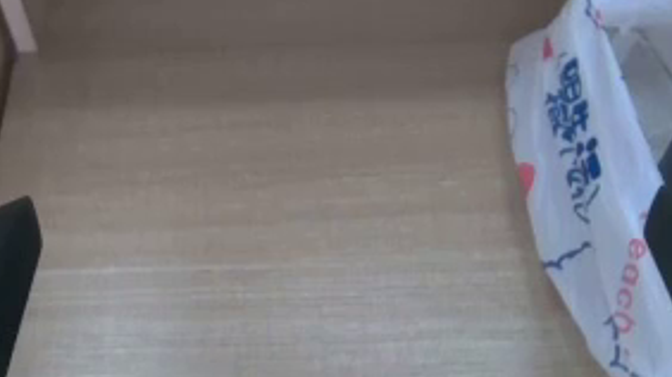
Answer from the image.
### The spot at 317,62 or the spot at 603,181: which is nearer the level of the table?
the spot at 317,62

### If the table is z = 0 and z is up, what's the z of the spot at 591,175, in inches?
about 2.9in

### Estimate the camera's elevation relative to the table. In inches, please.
about 16.3in

